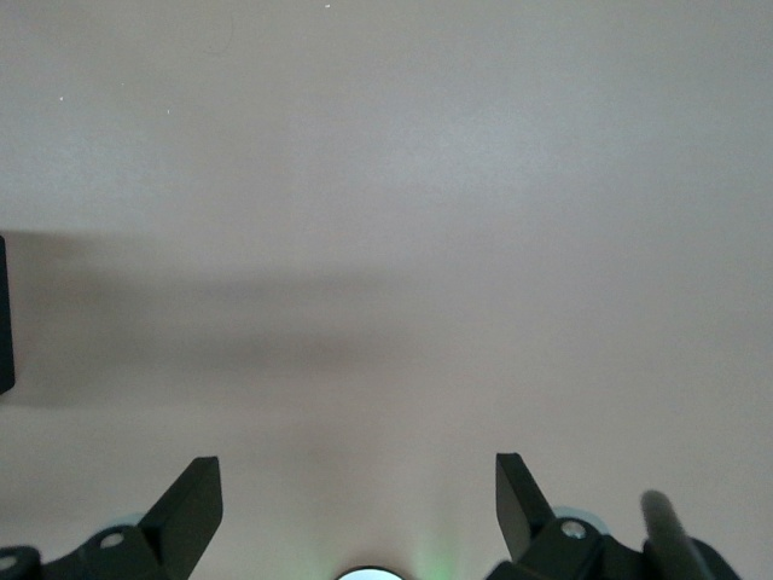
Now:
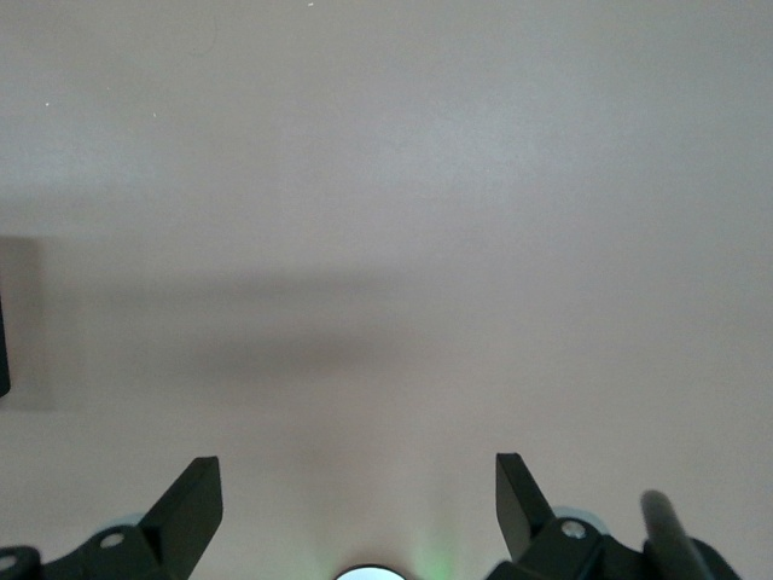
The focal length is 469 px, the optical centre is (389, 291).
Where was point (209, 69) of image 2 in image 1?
[224, 68]
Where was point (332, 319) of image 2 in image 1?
[340, 320]
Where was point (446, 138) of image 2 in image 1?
[458, 142]
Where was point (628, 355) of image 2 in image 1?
[633, 362]
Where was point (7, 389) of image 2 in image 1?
[12, 384]
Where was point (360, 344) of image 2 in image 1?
[367, 346]
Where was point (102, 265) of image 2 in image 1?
[110, 260]
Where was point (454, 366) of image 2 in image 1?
[461, 370]
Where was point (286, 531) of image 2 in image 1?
[288, 531]
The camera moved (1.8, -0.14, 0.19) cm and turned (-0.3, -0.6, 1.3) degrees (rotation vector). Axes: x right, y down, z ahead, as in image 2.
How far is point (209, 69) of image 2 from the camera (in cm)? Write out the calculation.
In image 1: (224, 68)
Lens distortion: small
Corrected for the turn = (224, 68) rotated by (0.3, 0.6, -1.3) degrees = (224, 70)
Shift in x = 224 − 209 = 15 px
Pixels from centre = 224 − 389 = -165 px
Depth = (focal length × move right − pixels from centre × move ahead) / shift = (469 × 1.8 − (-165) × 0.19) / 15 = (844.2 − (-31.35)) / 15 = 875.55 / 15 = 58.4 cm
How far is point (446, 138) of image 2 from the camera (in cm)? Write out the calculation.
In image 1: (458, 142)
Lens distortion: small
Corrected for the turn = (458, 142) rotated by (0.3, 0.6, -1.3) degrees = (460, 137)
Shift in x = 460 − 446 = 14 px
Pixels from centre = 460 − 389 = 71 px
Depth = (focal length × move right − pixels from centre × move ahead) / shift = (469 × 1.8 − 71 × 0.19) / 14 = (844.2 − 13.49) / 14 = 830.71 / 14 = 59.3 cm
